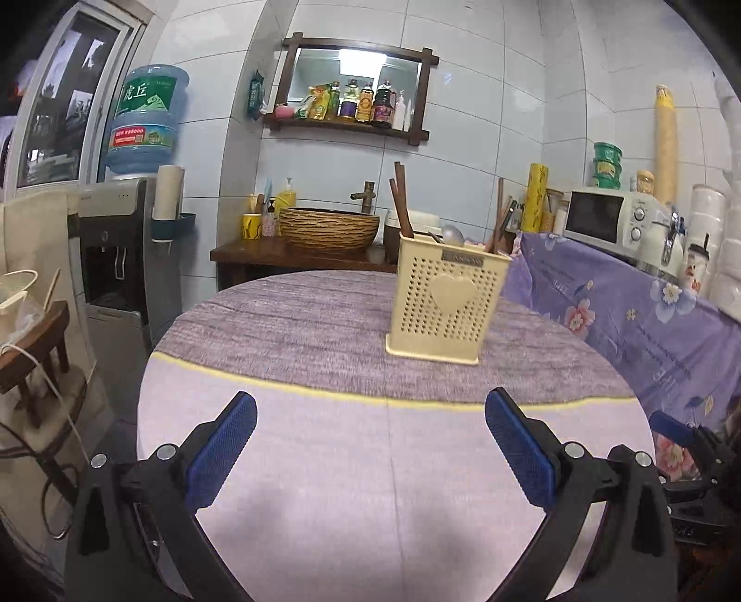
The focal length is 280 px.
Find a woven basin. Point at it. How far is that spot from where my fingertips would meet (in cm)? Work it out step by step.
Where the fingertips would meet: at (370, 384), depth ≈ 13.1 cm
Woven basin: at (315, 228), depth ≈ 89.6 cm
Forward = object depth − fingertip depth = 89.6 − 13.1 = 76.5 cm
Right of the fingertips ≈ -18.4 cm
Down from the fingertips ≈ -30.4 cm
Distance = √(forward² + right² + down²) = √(76.5² + (-18.4)² + (-30.4)²) = 84.4 cm
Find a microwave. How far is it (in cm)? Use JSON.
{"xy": [608, 220], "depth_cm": 74.8}
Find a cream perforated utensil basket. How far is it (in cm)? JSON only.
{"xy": [448, 289], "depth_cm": 33.5}
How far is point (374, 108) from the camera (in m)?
1.019
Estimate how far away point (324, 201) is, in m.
1.257
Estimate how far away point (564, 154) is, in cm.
104.4
